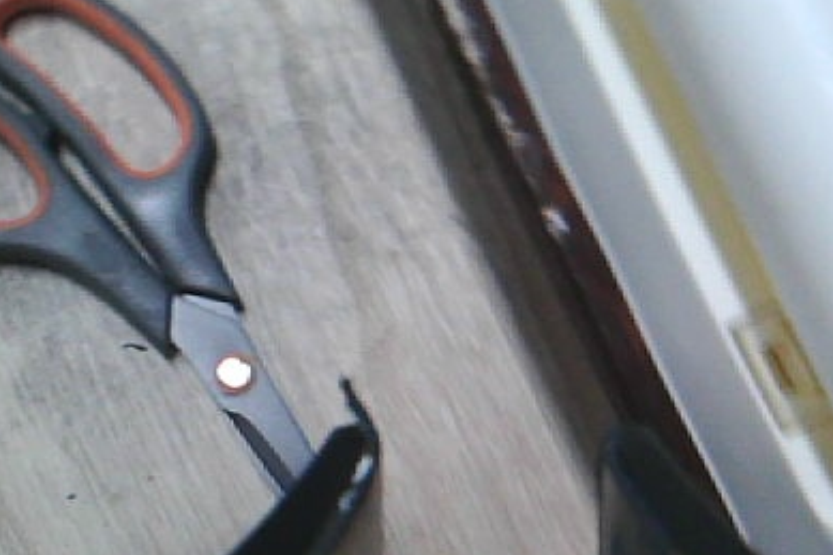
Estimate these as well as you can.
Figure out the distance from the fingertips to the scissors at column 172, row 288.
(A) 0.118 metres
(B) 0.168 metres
(B) 0.168 metres
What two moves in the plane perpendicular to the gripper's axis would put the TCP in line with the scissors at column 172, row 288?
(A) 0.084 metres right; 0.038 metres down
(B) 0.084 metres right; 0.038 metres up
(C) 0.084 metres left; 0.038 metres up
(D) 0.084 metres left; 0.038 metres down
(D) 0.084 metres left; 0.038 metres down
